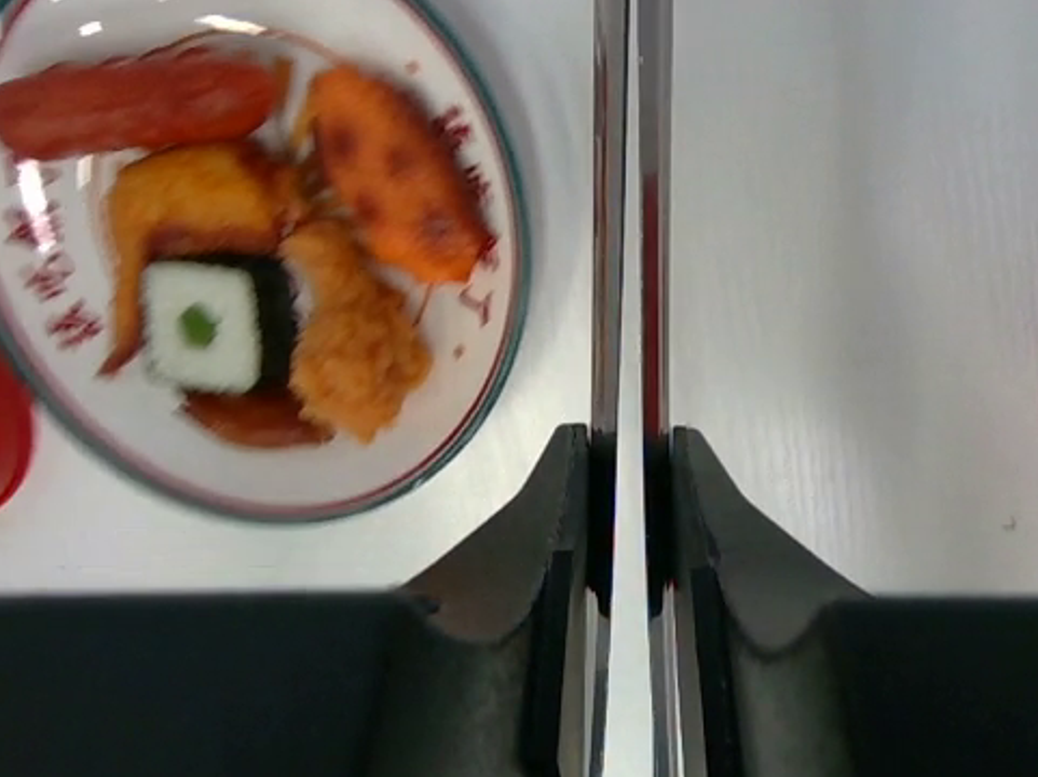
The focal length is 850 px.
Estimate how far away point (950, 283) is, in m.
0.257
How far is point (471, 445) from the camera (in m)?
0.296
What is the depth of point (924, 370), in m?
0.265
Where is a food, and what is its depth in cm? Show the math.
Location: (219, 311)
Edges: (145, 331), (293, 319)
Span in pixels = √((293 − 145)² + (331 − 319)²) = 148 px
Physical span ≈ 4.7 cm
Depth = focal length × physical span / span in pixels = 850 × 4.7 / 148 = 27.0 cm
